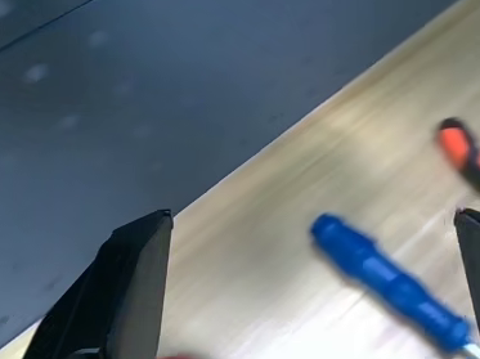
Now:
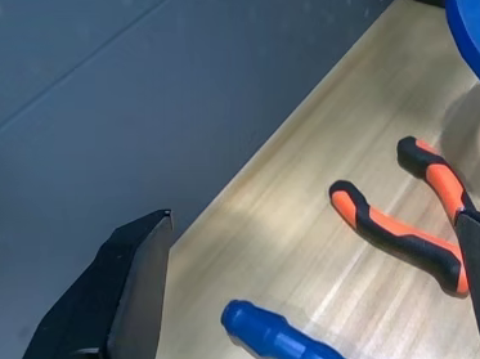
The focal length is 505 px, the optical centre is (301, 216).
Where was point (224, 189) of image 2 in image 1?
[326, 102]
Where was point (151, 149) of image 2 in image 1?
[276, 35]
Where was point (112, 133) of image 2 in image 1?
[248, 4]
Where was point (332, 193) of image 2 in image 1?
[442, 129]
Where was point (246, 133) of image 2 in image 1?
[363, 46]
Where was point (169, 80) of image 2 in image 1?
out of view
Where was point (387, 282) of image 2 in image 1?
out of view
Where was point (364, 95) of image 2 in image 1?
out of view
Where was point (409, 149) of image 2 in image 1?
out of view
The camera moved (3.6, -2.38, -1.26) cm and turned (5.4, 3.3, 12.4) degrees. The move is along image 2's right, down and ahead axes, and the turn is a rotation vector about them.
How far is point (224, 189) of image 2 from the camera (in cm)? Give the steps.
Same point in image 1: (326, 102)
Lens distortion: small
With the camera's turn undone = (326, 102) rotated by (-5.4, -3.3, -12.4) degrees = (277, 151)
Shift in x = 277 − 224 = 53 px
Pixels from centre = 277 − 301 = -24 px
Depth = (focal length × move right − pixels from centre × move ahead) ÷ shift = (505 × 3.6 − (-24) × (-1.26)) ÷ 53 = (1818 − 30.24) ÷ 53 = 1787.76 ÷ 53 = 33.7 cm
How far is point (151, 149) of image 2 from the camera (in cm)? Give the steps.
Same point in image 1: (276, 35)
Lens distortion: small
With the camera's turn undone = (276, 35) rotated by (-5.4, -3.3, -12.4) degrees = (216, 98)
Shift in x = 216 − 151 = 65 px
Pixels from centre = 216 − 301 = -85 px
Depth = (focal length × move right − pixels from centre × move ahead) ÷ shift = (505 × 3.6 − (-85) × (-1.26)) ÷ 65 = (1818 − 107.1) ÷ 65 = 1710.9 ÷ 65 = 26.3 cm
